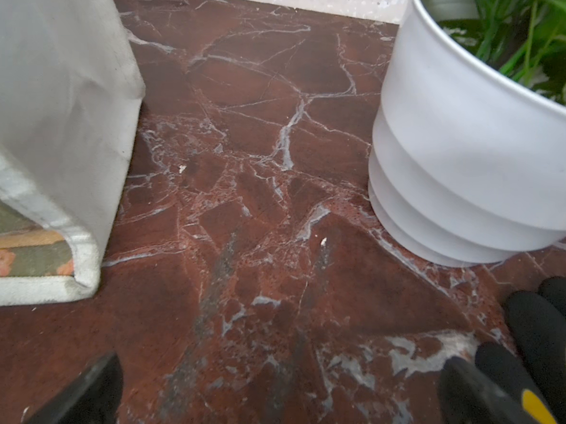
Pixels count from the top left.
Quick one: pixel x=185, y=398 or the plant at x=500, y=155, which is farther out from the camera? pixel x=185, y=398
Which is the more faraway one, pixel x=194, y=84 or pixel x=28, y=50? pixel x=194, y=84
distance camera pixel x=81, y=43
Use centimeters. 15.9
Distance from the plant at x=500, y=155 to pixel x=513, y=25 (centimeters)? 6.0
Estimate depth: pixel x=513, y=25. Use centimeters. 13.2
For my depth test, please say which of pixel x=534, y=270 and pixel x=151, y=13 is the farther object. pixel x=151, y=13
